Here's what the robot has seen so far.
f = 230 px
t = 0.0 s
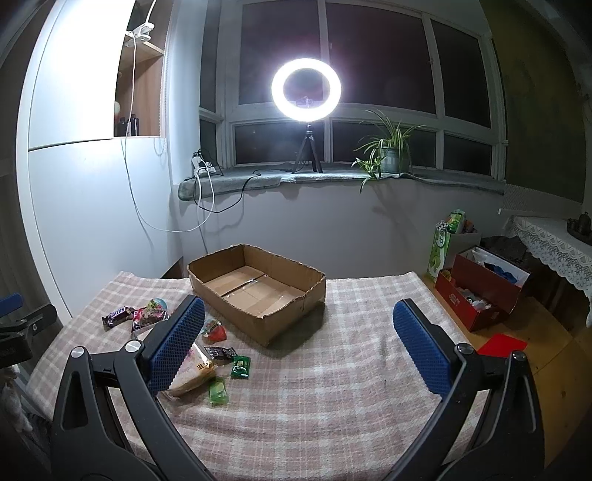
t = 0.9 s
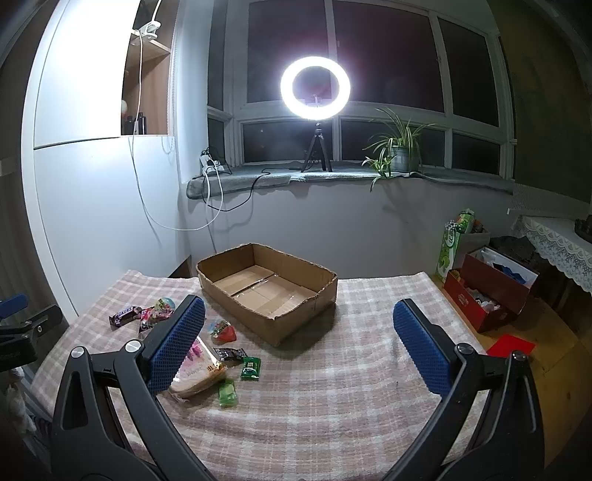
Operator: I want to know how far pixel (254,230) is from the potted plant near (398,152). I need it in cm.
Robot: 62.2 centimetres
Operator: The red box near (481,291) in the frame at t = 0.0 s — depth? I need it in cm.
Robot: 59.5 centimetres
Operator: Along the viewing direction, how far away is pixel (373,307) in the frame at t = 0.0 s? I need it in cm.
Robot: 40.6 centimetres
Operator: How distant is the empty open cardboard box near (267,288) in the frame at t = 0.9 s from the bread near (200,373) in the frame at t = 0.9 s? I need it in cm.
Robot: 25.4 centimetres
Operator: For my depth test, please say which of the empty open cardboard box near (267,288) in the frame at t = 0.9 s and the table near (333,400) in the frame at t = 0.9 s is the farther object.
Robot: the empty open cardboard box
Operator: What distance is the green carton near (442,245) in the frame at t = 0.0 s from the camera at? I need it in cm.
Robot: 80.5 centimetres
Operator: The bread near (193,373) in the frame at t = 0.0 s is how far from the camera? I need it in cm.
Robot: 23.0 centimetres
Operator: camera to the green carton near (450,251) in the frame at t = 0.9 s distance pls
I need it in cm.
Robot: 79.2 centimetres
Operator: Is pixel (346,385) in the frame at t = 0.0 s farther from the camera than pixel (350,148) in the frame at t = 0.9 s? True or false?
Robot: false
